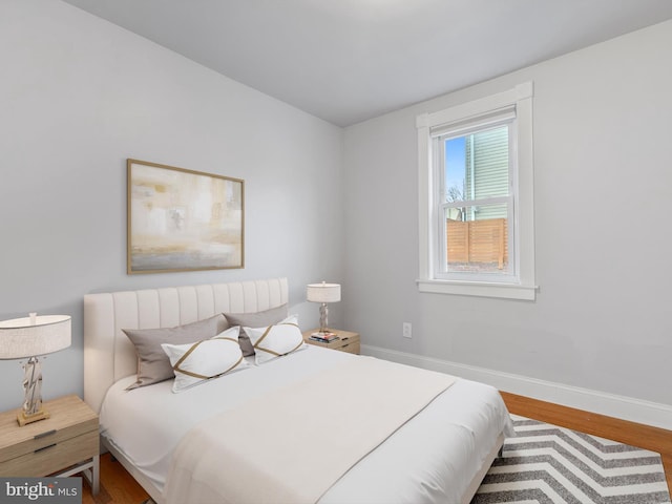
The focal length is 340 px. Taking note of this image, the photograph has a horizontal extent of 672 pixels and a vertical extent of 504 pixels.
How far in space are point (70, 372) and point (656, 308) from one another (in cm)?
388

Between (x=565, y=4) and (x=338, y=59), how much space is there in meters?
1.53

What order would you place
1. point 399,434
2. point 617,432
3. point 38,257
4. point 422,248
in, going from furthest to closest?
point 422,248
point 617,432
point 38,257
point 399,434

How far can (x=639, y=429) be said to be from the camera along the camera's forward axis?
233 cm

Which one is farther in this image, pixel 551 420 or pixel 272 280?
pixel 272 280

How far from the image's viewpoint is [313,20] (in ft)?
7.31

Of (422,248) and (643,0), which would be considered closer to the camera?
(643,0)

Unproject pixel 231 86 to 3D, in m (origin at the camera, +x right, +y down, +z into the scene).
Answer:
(-0.92, -1.45, 2.95)

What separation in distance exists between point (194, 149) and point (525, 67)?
2.83 metres

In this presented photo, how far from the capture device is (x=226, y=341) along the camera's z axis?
2201 millimetres

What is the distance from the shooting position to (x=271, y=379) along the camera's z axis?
207cm

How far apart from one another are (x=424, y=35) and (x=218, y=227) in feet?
7.02

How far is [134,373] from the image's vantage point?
2184mm

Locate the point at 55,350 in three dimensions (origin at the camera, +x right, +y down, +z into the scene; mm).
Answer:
(-1368, 478, 1635)

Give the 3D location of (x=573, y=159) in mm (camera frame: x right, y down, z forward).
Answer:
(1880, -735, 2654)

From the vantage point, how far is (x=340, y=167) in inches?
163

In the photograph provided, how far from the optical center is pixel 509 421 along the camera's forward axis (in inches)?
79.5

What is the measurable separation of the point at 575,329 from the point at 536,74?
211cm

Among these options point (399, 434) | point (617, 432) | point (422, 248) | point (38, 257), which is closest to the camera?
point (399, 434)

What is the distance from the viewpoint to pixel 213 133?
2809mm

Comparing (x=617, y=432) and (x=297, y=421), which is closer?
(x=297, y=421)

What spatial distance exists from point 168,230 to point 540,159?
3.03 metres

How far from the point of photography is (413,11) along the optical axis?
2143 mm
